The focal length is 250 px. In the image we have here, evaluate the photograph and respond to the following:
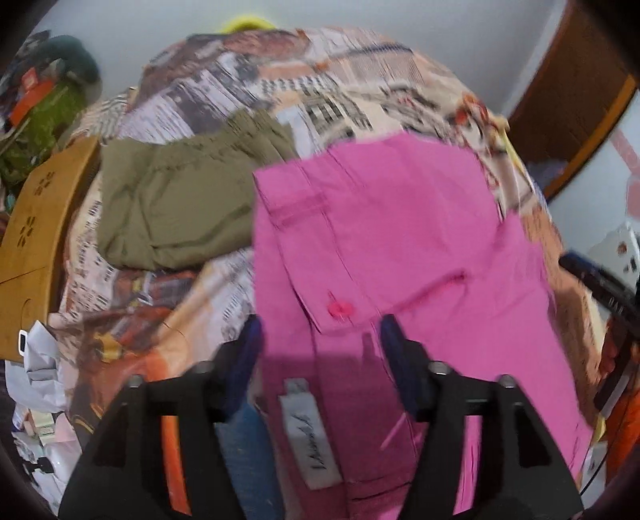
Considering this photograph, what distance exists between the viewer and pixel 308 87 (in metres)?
0.387

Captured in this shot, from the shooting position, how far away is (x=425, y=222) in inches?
8.31

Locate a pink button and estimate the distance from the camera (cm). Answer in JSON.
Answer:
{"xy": [341, 309], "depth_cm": 15.6}

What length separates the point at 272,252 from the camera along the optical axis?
188mm

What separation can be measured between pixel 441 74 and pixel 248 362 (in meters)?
0.628

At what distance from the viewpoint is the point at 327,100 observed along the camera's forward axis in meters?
0.317

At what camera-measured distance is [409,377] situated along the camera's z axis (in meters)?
0.076

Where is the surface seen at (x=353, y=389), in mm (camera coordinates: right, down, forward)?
(18, 72, 122)

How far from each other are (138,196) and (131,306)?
0.130m

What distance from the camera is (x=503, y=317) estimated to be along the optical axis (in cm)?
15.6

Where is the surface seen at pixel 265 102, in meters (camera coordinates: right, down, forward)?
(-0.098, -0.276, 0.367)

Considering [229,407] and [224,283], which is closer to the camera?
[229,407]

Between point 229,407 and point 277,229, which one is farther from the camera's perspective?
point 277,229

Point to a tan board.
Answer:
(35, 240)

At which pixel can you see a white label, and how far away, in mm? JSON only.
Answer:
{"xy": [309, 435], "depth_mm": 108}

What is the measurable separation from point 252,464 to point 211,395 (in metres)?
0.089

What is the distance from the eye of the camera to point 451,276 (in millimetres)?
174

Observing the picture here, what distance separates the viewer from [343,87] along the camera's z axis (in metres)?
0.395

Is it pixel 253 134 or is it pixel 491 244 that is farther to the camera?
pixel 253 134

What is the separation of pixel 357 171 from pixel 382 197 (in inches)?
1.30
